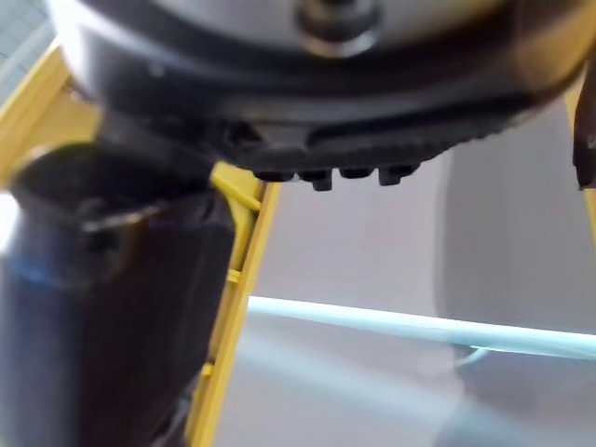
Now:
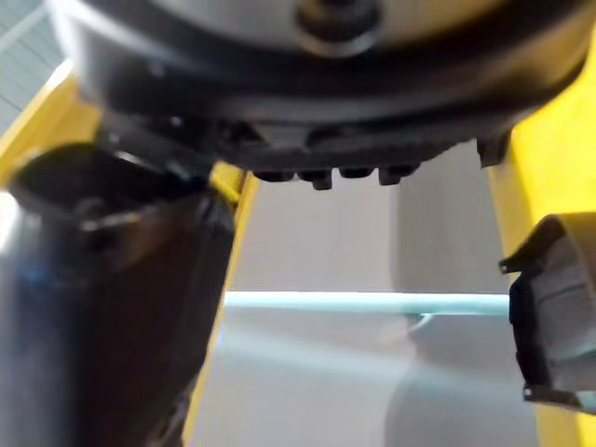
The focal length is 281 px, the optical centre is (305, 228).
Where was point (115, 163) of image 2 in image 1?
on the gripper
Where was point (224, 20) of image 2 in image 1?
moved
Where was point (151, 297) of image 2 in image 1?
on the gripper
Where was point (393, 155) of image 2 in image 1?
on the gripper
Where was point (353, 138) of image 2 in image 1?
on the gripper
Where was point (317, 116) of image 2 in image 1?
on the gripper
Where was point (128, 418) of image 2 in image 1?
on the gripper
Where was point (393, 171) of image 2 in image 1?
on the gripper
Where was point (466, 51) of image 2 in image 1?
on the gripper
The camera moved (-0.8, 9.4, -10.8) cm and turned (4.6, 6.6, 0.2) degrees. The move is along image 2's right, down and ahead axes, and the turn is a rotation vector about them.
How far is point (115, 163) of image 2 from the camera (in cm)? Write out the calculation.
Same point in image 1: it moves with the camera, so can't triangulate
Depth ≈ 4.8 cm
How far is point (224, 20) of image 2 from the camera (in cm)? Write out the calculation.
Same point in image 1: it moved, so can't triangulate
Depth ≈ 3.9 cm
